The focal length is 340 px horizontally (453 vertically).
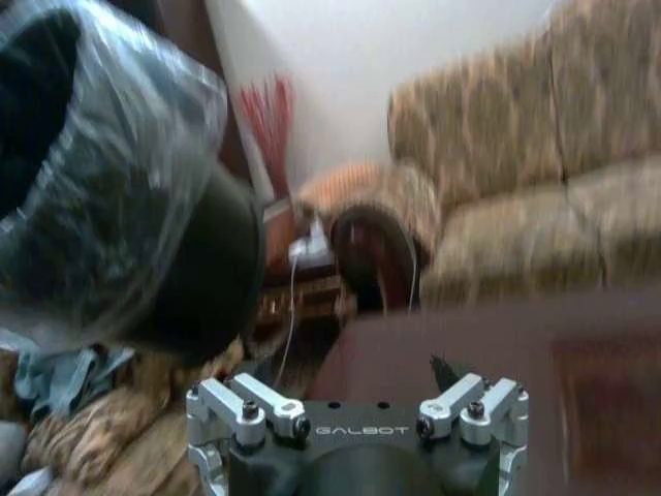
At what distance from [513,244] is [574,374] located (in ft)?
2.202

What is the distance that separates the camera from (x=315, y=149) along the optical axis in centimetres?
225.4

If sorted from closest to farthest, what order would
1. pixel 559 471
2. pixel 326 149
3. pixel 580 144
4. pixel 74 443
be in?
pixel 559 471, pixel 74 443, pixel 580 144, pixel 326 149

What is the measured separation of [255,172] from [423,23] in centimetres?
136.6

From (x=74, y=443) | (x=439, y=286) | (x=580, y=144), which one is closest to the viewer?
(x=74, y=443)

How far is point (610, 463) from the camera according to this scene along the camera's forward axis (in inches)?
13.76

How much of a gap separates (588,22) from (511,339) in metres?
1.338

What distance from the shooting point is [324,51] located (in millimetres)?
2078

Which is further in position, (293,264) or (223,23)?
(223,23)

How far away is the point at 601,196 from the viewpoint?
1129mm

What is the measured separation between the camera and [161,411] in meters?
0.895

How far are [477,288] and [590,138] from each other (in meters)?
0.777

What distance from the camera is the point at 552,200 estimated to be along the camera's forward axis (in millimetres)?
1279

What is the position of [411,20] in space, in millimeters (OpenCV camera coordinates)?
(435, -974, 1843)

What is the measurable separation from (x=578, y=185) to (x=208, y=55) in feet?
7.270

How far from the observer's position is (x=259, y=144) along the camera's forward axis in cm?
217.1

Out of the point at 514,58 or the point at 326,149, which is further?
the point at 326,149

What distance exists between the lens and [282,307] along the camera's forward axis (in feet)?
5.360

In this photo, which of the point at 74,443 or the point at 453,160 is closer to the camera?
the point at 74,443

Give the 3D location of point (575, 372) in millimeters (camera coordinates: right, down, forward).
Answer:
(342, 124, 468)

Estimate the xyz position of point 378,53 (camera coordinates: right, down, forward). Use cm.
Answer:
(26.6, -88.4, 195.3)

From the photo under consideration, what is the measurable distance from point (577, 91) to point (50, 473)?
1.976 m

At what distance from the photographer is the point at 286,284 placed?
1588mm
